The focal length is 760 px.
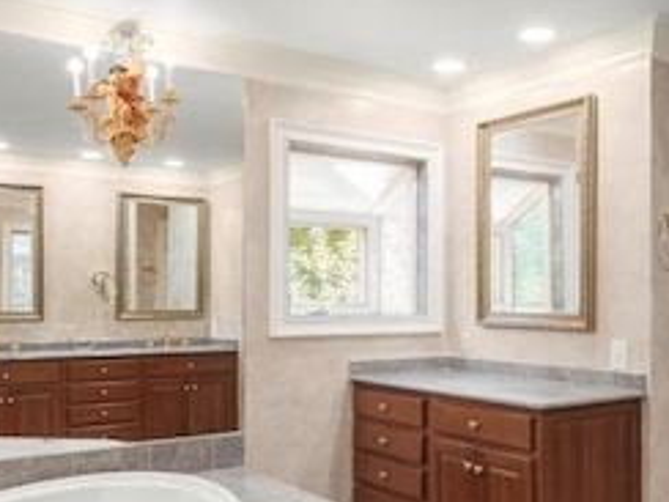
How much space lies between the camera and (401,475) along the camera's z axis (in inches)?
134

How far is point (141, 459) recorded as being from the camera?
3036 mm

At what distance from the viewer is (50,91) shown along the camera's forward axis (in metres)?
3.12

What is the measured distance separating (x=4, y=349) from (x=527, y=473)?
6.60ft

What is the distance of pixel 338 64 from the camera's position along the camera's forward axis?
12.2 ft

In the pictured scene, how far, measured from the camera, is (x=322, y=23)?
3189mm

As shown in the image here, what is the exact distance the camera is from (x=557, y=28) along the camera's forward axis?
3.19 meters

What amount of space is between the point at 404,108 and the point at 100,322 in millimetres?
1865

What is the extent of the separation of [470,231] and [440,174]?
0.37m

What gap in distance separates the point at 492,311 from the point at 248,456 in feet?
4.59

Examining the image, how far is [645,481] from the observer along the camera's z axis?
3.00 meters

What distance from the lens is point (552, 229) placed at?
3.51m

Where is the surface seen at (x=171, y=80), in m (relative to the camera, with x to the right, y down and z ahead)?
(-0.65, -0.69, 3.31)

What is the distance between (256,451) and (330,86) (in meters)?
1.75

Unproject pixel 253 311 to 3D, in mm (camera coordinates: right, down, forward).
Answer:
(-345, 282, 3452)

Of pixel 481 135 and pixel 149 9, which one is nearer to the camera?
pixel 149 9

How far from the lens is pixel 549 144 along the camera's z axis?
3.54m

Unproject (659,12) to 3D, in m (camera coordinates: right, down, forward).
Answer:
(1.31, -0.95, 2.99)

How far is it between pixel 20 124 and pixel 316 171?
4.27 ft

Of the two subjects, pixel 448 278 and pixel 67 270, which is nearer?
pixel 67 270
